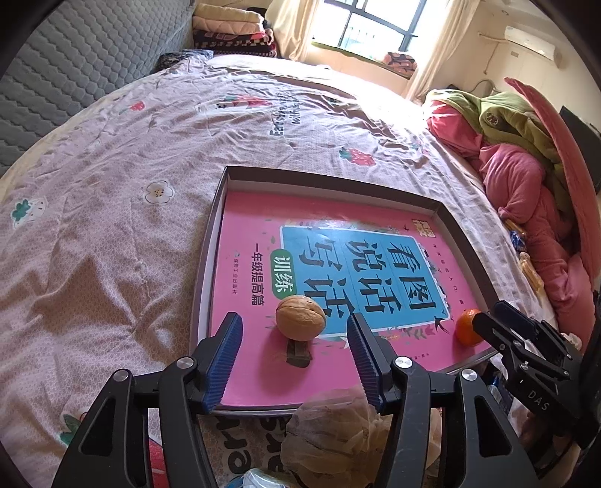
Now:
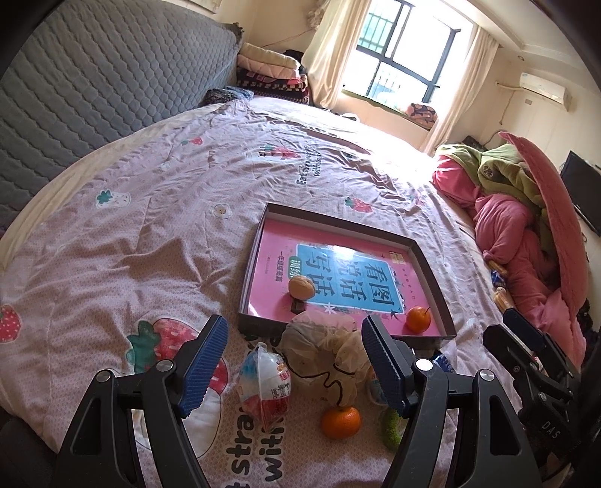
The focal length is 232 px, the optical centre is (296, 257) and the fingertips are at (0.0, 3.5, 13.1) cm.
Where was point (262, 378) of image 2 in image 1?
out of view
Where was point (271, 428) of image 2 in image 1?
out of view
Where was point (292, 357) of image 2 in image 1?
[305, 472]
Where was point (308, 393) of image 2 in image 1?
out of view
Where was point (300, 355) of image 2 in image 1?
[318, 472]
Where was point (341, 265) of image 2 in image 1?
[355, 253]
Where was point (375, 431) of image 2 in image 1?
out of view
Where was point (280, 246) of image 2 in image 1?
[253, 234]
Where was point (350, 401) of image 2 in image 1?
out of view
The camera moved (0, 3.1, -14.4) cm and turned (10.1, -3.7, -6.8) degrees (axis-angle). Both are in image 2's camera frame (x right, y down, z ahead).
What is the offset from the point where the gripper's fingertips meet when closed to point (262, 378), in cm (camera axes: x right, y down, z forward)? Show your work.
Same point in image 1: out of view, so can't triangulate
Depth ≈ 16.8 cm
Right of the camera ≈ -2.7 cm
Down from the camera ≈ 9.8 cm
From the fingertips = (right, down, depth) - fingertips = (-2.7, 9.8, 16.8) - (0.0, 3.5, 13.1) = (-2.7, 6.3, 3.7) cm
Would the fingertips close on that exact spot? no
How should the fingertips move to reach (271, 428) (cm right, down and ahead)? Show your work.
Same point in image 1: out of view, so can't triangulate
Depth ≈ 16.3 cm
Right of the camera ≈ -2.2 cm
Down from the camera ≈ 15.1 cm
From the fingertips = (right, down, depth) - fingertips = (-2.2, 15.1, 16.3) - (0.0, 3.5, 13.1) = (-2.2, 11.6, 3.2) cm
Would the fingertips close on that exact spot? no
